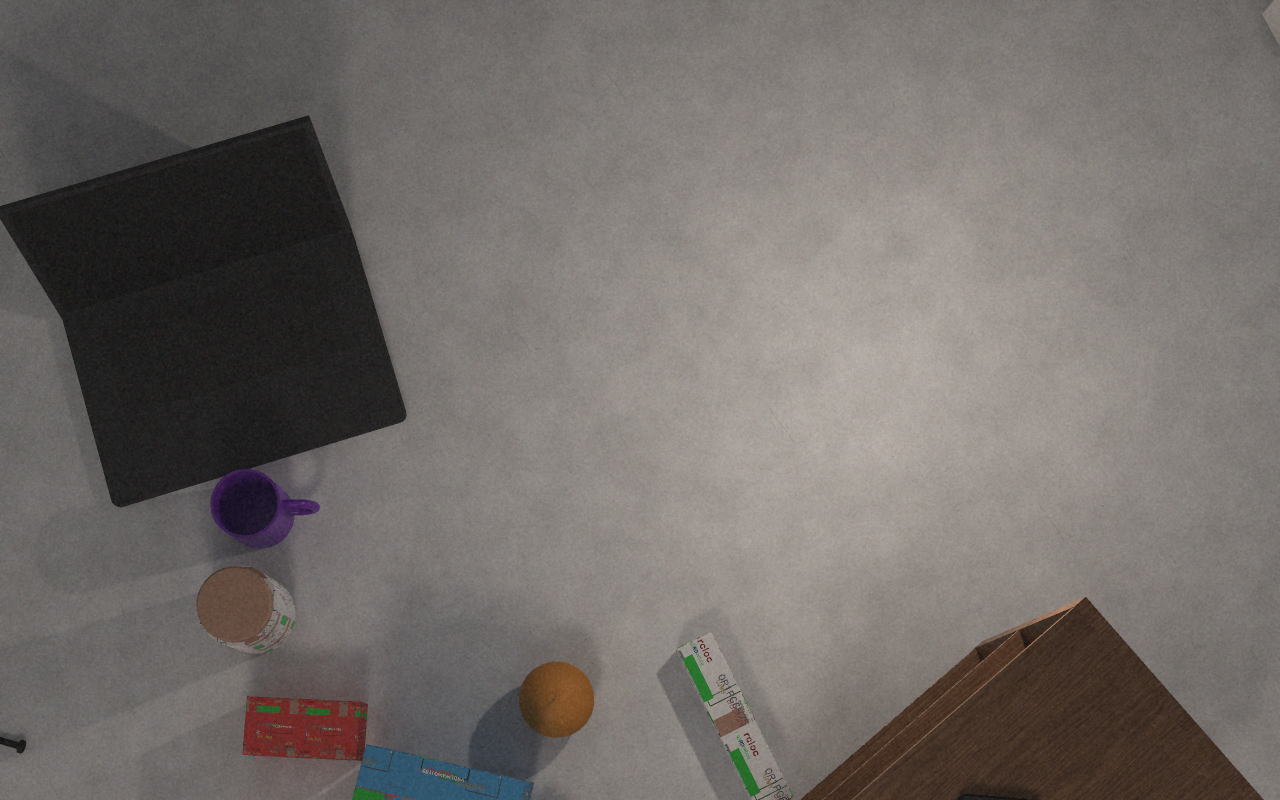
The distance from the mug at (256, 508) to the jar at (245, 609) is 0.2 m.
The 3D distance between the box at (733, 720) and the laptop at (212, 309) comes to 0.8 m.
The mug at (256, 508) sits 2.5 m from the camera.
In camera coordinates, the laptop at (212, 309) has a depth of 2.5 m.
